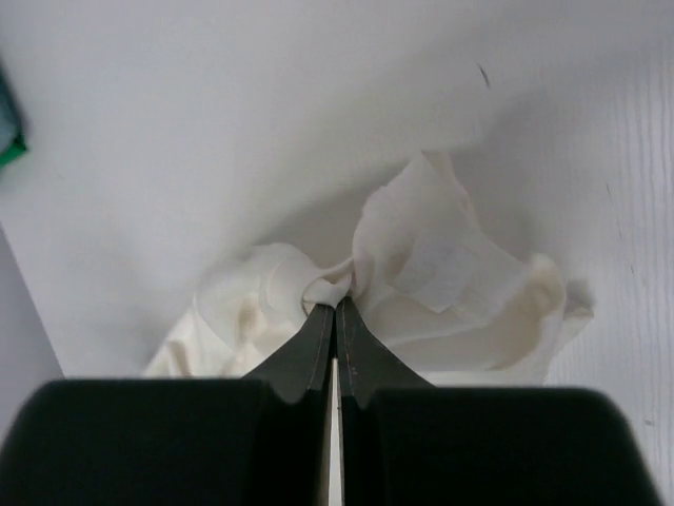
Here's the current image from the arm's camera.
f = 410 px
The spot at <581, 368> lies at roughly 26.7 centimeters from the camera.
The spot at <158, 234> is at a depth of 46.5 centimeters.
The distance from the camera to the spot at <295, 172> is 33.8 centimeters.
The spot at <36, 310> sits 75.0 centimeters from the camera.
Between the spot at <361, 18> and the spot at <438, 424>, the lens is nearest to the spot at <438, 424>.
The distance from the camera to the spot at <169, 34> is 36.6 centimeters.
